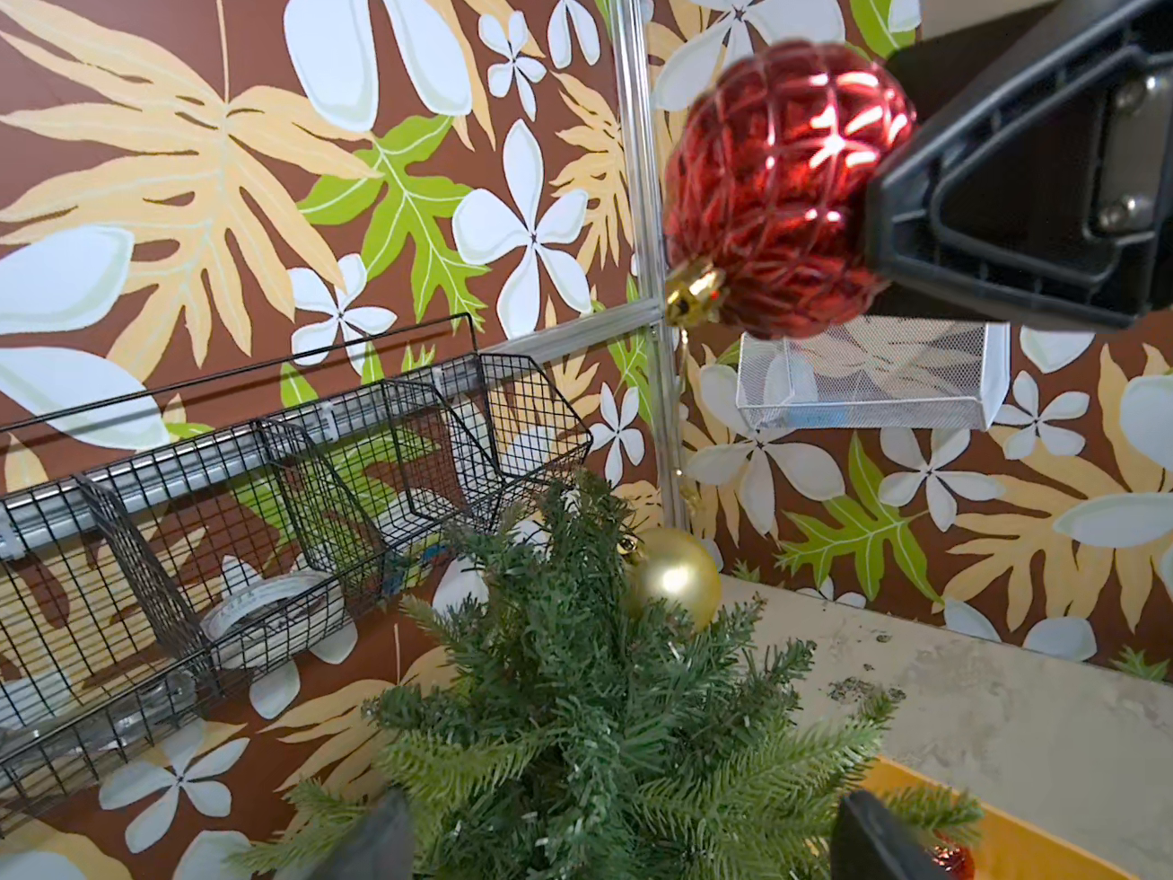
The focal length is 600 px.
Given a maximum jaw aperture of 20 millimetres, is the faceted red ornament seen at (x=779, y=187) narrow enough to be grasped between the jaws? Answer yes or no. no
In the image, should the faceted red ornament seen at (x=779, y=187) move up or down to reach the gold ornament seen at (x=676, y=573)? down
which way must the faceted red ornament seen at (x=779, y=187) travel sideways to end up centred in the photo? left
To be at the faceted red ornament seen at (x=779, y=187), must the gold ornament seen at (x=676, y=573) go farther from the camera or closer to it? closer
